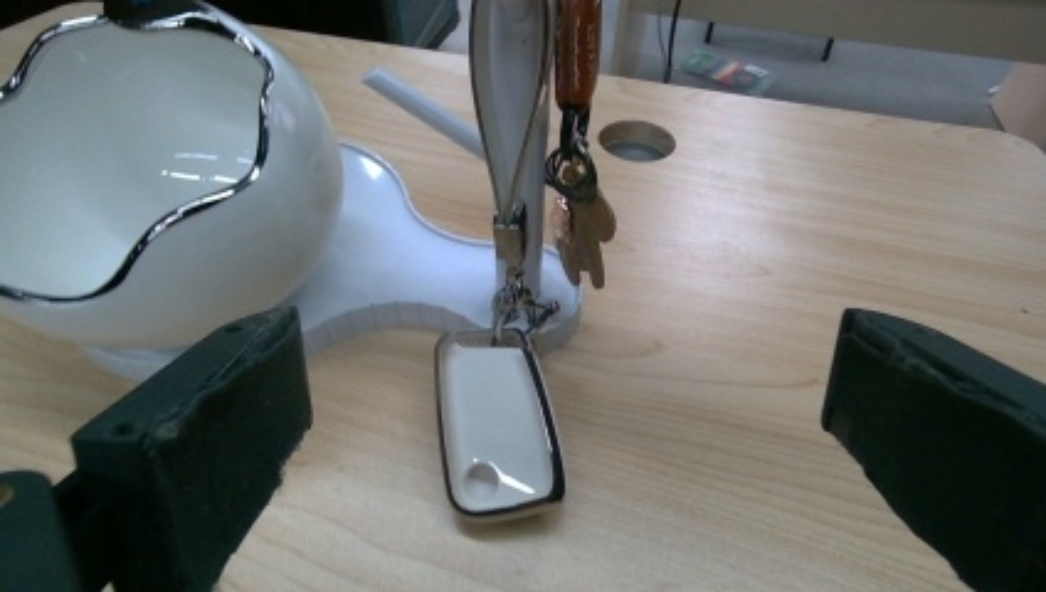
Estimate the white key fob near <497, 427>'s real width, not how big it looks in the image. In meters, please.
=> 0.041 meters
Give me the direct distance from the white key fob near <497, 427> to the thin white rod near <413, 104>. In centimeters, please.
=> Looks like 11.5 centimeters.
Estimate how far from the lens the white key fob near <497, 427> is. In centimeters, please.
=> The depth is 19.2 centimeters.
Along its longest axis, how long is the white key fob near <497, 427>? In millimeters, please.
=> 63 millimeters.
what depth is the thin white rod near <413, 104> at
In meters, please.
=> It's roughly 0.177 meters from the lens.
